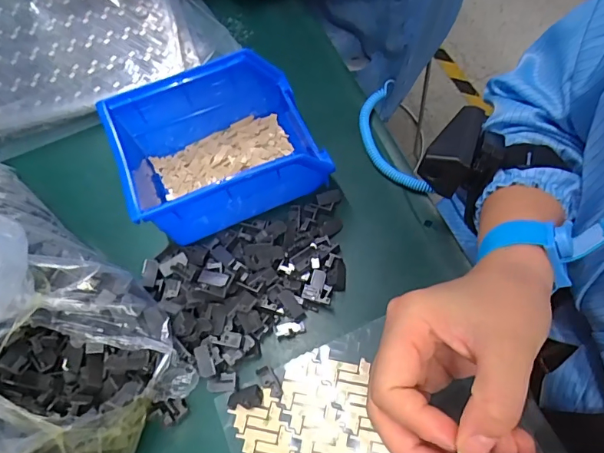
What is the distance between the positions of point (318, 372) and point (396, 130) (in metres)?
1.105

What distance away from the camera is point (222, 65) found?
345mm

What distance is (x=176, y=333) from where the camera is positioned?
0.307m

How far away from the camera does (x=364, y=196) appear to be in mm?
363

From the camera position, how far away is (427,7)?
0.693m

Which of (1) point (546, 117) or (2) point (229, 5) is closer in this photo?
(1) point (546, 117)

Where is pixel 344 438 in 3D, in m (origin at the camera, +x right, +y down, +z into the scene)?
(0.029, 0.138, 0.282)

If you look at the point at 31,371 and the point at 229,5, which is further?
the point at 229,5

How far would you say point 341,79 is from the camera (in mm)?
407

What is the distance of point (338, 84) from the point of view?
405 millimetres

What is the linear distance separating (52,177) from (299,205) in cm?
21.0

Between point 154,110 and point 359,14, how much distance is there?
0.398 meters

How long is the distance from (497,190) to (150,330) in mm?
238

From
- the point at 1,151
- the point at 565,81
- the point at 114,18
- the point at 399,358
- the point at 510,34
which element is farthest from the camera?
the point at 510,34

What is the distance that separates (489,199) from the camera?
27.0 cm

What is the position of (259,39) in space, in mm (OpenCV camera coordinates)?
(-40, -185, 452)

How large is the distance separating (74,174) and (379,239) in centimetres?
26.1

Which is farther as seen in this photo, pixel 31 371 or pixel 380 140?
pixel 380 140

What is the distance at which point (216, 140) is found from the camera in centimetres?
39.2

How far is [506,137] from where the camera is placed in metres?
0.295

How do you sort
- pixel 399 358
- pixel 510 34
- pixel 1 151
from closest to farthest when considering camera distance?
pixel 399 358 < pixel 1 151 < pixel 510 34

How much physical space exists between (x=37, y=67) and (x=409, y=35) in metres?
0.480

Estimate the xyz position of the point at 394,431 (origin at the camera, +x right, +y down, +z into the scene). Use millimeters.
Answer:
(42, 92, 191)
